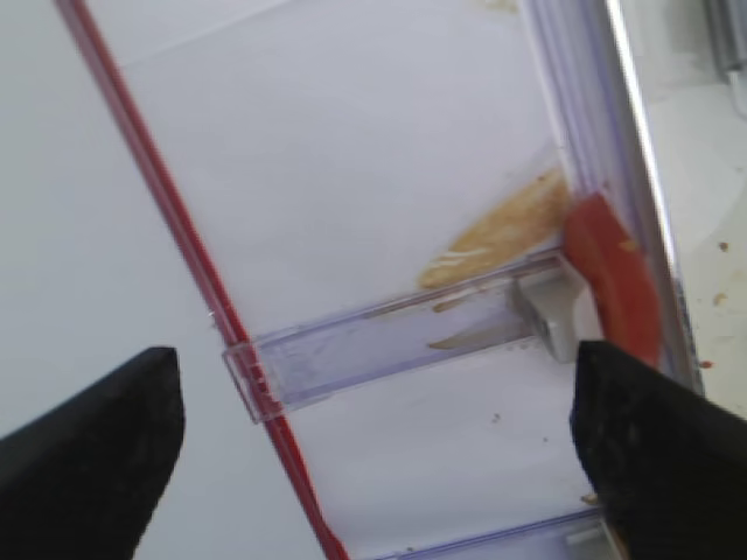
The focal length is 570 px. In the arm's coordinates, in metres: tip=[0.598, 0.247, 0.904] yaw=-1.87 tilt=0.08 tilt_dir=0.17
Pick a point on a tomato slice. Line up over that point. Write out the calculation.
Tomato slice: pixel (598, 245)
Spot straight below the gripper: (384, 227)
Error right in the image ≈ 0.074 m
Error up in the image ≈ 0.006 m (measured parallel to the ground, though from here the point appears below the landing spot)
Image right, in the arm's axes = (cos(yaw), sin(yaw)) = (cos(-1.87), sin(-1.87)) = (-0.295, -0.956)
Image up, in the arm's axes = (-sin(yaw), cos(yaw)) = (0.956, -0.295)
Move = error right × image right + error up × image up = 0.074 × (-0.295, -0.956) + 0.006 × (0.956, -0.295) = (-0.016, -0.073) m
Goal = tip + move = (0.598, 0.247) + (-0.016, -0.073) = (0.582, 0.174) m
Length of the move = √((-0.016)² + (-0.073)²) = 0.075 m
Lined up before the move (within 0.02 m)? 0.075 ≥ 0.02, so no
